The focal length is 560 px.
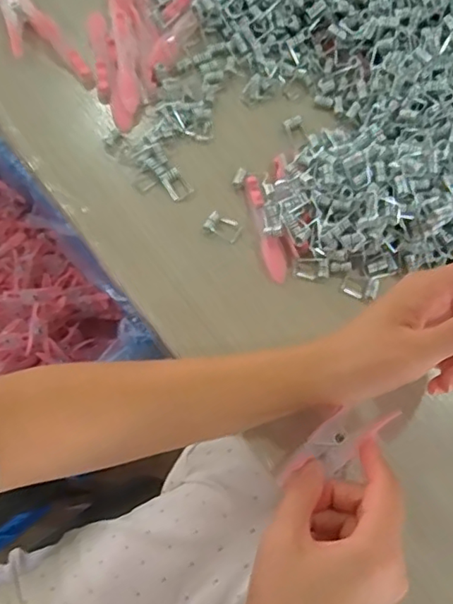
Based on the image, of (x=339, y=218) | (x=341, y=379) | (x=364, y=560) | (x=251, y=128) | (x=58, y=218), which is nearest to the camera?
(x=364, y=560)

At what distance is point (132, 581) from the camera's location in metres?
0.388

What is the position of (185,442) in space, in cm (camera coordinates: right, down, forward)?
(-2.4, 8.2, 31.7)

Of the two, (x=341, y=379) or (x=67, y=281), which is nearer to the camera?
(x=341, y=379)

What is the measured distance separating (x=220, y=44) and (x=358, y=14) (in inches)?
4.02

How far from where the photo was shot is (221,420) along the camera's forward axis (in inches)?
12.24

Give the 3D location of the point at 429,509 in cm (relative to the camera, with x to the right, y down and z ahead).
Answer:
(12.2, 12.5, 32.3)

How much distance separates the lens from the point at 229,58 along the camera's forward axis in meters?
0.440

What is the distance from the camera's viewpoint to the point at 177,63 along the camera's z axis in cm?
43.9

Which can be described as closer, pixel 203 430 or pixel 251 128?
pixel 203 430

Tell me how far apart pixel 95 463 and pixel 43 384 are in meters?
0.055

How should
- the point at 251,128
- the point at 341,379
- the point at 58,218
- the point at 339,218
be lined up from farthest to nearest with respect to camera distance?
1. the point at 58,218
2. the point at 251,128
3. the point at 339,218
4. the point at 341,379

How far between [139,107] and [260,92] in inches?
3.55

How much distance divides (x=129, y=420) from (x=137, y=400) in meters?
0.012

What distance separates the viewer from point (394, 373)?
273 mm

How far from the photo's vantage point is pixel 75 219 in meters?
0.401

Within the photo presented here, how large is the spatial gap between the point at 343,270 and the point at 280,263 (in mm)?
42

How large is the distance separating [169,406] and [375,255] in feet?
0.560

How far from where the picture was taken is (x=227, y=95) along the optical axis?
436 mm

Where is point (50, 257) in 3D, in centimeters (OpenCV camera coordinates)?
(-28.4, -6.7, 92.4)

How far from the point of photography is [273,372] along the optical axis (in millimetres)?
301

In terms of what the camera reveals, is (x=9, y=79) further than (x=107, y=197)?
Yes

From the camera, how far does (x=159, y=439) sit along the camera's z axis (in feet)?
1.022
